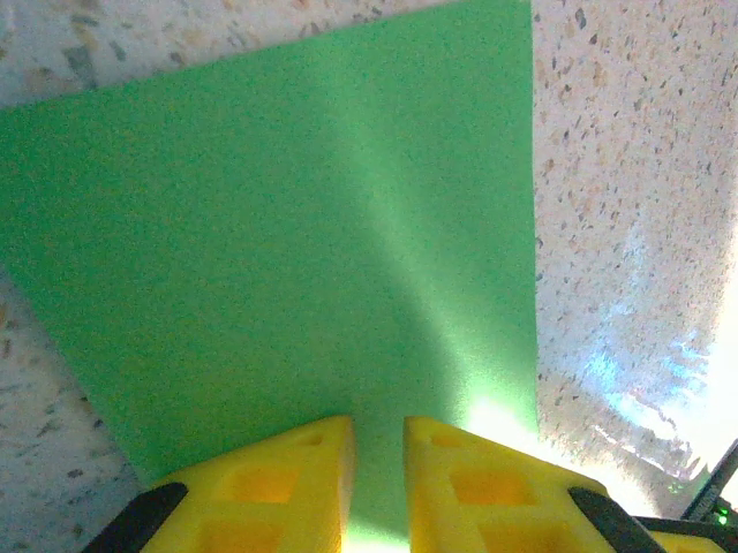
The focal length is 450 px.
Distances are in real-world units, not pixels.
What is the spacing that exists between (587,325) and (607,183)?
0.047 meters

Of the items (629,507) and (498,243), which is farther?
(629,507)

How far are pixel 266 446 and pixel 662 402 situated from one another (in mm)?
228

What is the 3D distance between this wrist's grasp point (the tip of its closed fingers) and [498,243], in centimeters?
5.2

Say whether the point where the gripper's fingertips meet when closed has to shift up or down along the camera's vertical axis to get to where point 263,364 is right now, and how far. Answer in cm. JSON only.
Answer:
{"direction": "up", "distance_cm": 2.0}

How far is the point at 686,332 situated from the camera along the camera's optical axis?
0.218 metres

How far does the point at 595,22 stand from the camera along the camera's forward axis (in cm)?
10.4

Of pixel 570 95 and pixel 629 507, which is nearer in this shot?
pixel 570 95

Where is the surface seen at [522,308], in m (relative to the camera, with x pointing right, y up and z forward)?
(0.041, -0.009, 0.118)

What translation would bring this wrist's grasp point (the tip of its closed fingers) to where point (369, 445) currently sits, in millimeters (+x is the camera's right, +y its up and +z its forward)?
(-1, -2, 3)

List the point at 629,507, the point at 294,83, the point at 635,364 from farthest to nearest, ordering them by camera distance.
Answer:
1. the point at 629,507
2. the point at 635,364
3. the point at 294,83

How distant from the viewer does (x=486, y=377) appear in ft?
0.380

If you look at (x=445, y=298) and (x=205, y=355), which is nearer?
(x=205, y=355)

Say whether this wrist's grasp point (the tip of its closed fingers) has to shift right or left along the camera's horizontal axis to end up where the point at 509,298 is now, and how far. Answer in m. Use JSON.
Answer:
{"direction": "right", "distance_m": 0.034}

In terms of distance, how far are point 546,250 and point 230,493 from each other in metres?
0.094

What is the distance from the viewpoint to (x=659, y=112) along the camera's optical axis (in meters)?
0.136

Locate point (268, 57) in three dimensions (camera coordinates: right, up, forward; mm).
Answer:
(-14, 30, 61)

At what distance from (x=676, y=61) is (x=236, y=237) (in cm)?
14.3

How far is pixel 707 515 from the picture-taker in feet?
1.203

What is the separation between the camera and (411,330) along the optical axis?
93mm

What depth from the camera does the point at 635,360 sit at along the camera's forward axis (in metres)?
0.185

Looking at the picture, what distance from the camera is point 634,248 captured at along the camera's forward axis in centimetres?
15.3

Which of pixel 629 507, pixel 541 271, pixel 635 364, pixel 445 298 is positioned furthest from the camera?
pixel 629 507

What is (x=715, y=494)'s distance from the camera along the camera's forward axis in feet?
1.231

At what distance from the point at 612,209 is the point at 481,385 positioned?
0.227ft

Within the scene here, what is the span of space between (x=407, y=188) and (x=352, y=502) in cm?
6.8

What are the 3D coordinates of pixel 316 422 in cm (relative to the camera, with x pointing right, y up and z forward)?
(-1.0, -2.8, 8.4)
